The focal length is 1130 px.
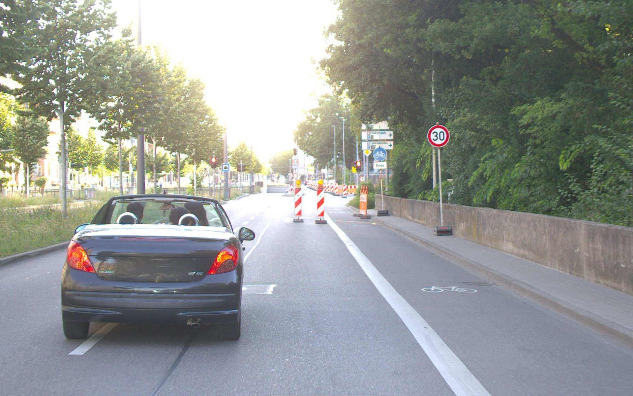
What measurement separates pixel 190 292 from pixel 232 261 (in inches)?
23.2

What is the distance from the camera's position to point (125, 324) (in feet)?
31.9

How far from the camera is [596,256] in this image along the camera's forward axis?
1598 cm

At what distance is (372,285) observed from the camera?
16945mm

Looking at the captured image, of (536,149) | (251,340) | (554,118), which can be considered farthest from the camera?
(536,149)

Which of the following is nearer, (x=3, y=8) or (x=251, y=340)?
(x=251, y=340)

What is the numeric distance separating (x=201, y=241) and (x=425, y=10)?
26668 millimetres

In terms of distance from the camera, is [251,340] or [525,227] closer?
[251,340]

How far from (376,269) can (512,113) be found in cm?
794

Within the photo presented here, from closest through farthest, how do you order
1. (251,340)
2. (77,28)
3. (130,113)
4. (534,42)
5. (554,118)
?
(251,340)
(554,118)
(534,42)
(77,28)
(130,113)

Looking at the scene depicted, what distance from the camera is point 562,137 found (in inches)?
865

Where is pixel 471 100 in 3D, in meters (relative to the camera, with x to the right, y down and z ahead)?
(4.55, -2.68, 32.67)

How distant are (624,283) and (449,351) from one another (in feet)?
16.3

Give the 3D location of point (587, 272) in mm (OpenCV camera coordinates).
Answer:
(3981, 1131, 16482)

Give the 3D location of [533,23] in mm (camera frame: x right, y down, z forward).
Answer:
(5299, -4076, 27289)

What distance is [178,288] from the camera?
975 centimetres

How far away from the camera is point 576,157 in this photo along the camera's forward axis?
60.1ft

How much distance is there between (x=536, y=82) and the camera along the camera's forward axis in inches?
986

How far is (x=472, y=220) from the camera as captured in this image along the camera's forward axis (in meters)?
28.0

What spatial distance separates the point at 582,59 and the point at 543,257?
7586mm

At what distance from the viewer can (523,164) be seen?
2556 centimetres

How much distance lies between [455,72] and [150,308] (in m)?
27.2

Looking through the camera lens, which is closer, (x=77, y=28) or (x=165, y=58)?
(x=77, y=28)
